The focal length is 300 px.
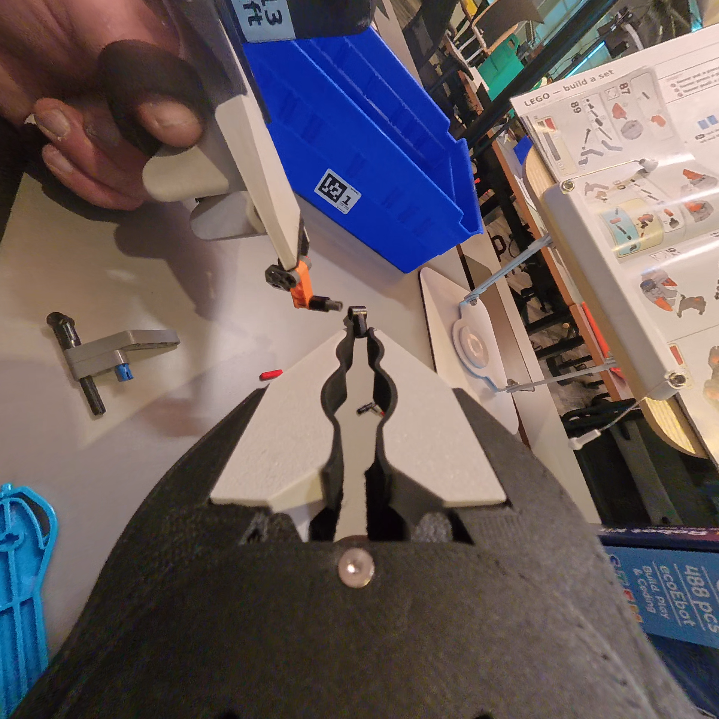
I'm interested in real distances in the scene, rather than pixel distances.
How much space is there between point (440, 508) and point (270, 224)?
4.68 inches

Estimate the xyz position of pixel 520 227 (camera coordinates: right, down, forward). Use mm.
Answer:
(976, -799, 1831)

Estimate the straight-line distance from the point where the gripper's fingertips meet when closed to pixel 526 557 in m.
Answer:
0.114

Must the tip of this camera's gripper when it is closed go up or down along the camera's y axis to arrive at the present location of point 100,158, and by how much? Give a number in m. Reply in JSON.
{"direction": "up", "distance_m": 0.085}

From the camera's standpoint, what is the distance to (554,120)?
0.309m

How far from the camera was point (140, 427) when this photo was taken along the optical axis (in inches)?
6.33

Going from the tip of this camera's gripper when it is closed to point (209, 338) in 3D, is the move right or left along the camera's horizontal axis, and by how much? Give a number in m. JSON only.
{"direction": "left", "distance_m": 0.101}

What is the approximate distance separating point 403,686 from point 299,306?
0.136m

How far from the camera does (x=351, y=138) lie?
0.259m

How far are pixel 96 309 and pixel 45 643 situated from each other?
147mm

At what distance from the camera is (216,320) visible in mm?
209

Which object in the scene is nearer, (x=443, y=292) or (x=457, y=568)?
(x=457, y=568)

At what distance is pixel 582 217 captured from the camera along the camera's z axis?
0.882 feet

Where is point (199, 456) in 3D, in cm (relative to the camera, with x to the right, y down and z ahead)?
(-3.8, 2.3, 7.2)

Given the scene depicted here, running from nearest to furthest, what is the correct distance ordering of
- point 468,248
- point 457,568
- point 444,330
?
point 457,568, point 444,330, point 468,248

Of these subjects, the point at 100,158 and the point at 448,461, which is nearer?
the point at 448,461

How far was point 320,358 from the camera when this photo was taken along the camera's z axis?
109 millimetres

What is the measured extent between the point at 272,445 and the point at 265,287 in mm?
196

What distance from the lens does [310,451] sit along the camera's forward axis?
0.074 m

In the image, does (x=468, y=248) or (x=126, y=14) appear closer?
(x=126, y=14)

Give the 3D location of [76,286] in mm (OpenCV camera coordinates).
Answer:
(-156, -40, 166)

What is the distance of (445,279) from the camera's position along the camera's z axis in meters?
0.450

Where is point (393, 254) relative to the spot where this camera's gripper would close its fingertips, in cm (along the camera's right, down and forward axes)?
(4.1, -11.2, 21.4)

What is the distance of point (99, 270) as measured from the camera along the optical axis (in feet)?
0.578

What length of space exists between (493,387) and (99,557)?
418 millimetres

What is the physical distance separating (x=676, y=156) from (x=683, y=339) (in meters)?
0.188

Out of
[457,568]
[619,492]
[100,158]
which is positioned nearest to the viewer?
[457,568]
